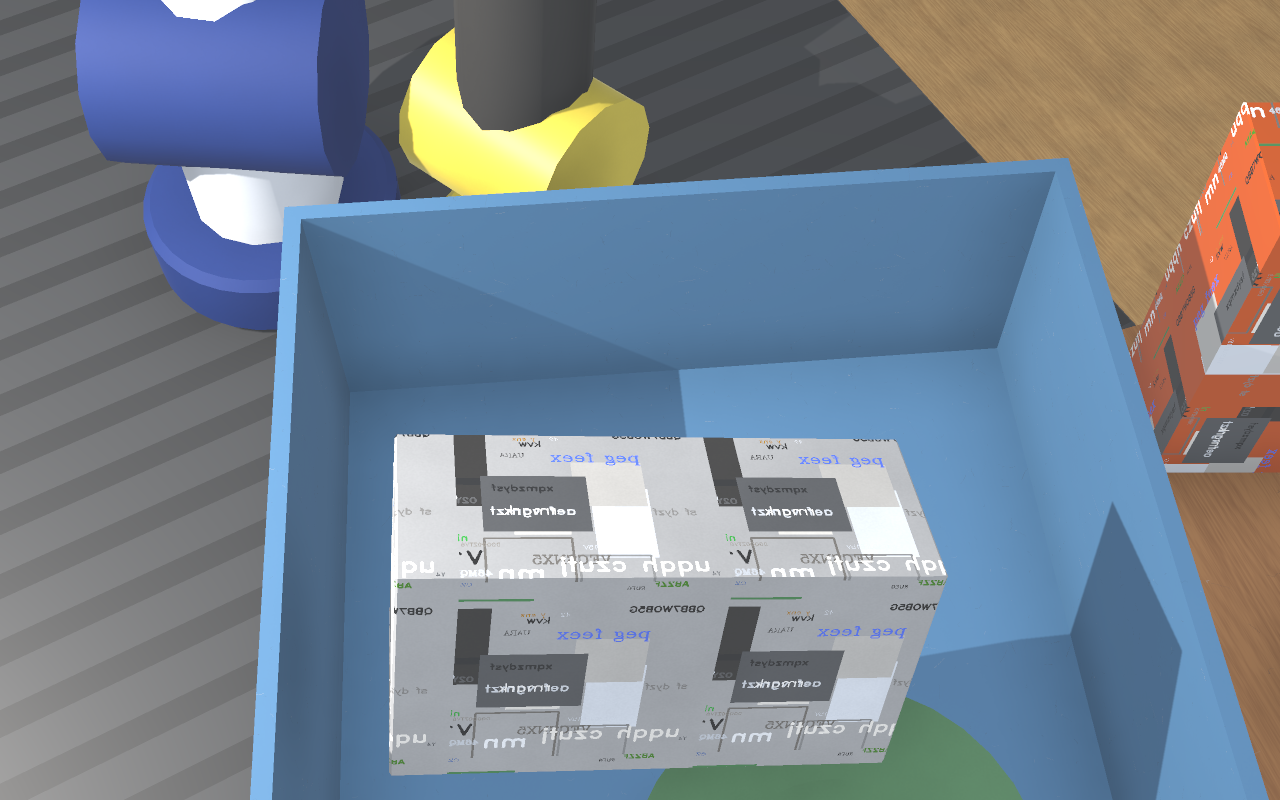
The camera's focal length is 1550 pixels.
Is the point at (1037, 0) at less than 900 millimetres from the camera?
no
The point at (199, 448) further away than the box seen at (652, 602)?
yes
distance from the box seen at (652, 602) to the point at (1261, 56)?
1798 millimetres
The point at (552, 791) is it farther from camera than the point at (1261, 56)?
no
Please tell me the depth of the point at (1154, 54) as seen from the camera.
1995 millimetres
Find the depth of the point at (1034, 747).
589 millimetres
The point at (680, 317) — depth?
652 millimetres
